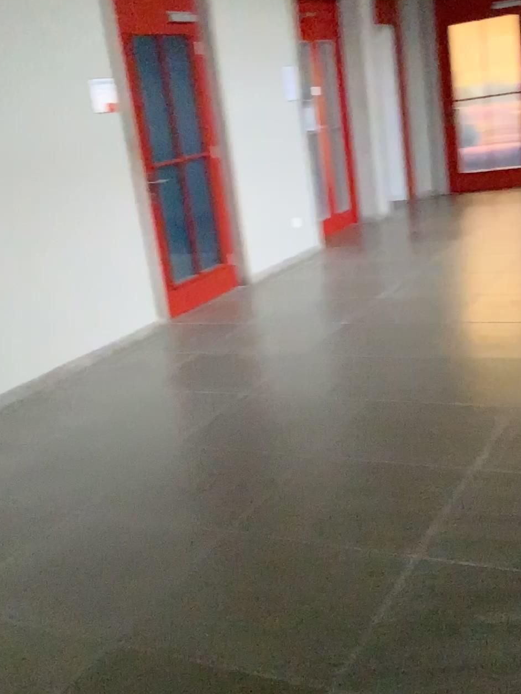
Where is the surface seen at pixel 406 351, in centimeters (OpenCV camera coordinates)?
(80, 2, 486)

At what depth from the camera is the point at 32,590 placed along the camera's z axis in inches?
112

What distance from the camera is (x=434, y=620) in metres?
2.41

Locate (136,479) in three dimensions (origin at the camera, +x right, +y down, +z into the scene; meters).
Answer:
(-0.51, 0.55, 3.64)

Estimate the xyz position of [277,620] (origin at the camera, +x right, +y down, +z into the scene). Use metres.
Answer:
(0.05, 0.78, 2.51)

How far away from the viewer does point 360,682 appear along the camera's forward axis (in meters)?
2.20

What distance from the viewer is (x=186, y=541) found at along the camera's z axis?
305cm

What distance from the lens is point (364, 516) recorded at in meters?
3.05

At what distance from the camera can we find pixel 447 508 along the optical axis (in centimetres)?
303

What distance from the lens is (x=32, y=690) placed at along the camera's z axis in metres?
2.34

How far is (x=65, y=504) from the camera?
11.5 ft

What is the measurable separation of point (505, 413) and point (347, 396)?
793mm

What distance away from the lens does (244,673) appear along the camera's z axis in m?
2.29
